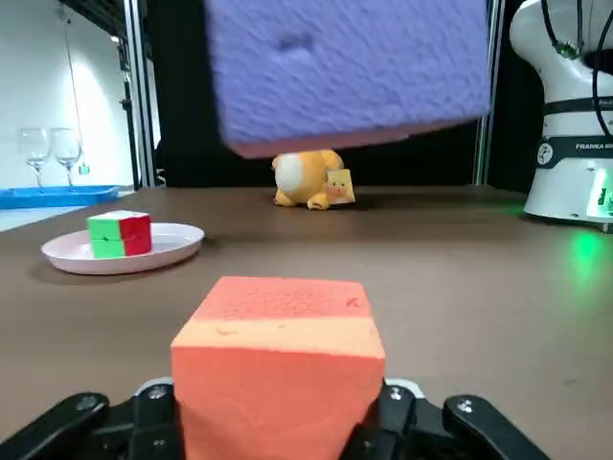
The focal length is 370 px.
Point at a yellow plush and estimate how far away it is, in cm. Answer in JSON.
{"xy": [309, 179], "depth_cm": 78.6}
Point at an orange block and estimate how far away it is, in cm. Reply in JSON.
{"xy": [278, 360], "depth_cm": 9.9}
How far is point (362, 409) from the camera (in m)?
0.104
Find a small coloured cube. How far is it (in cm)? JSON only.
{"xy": [120, 233], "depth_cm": 42.1}
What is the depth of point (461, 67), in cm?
8.8
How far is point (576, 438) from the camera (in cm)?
17.3
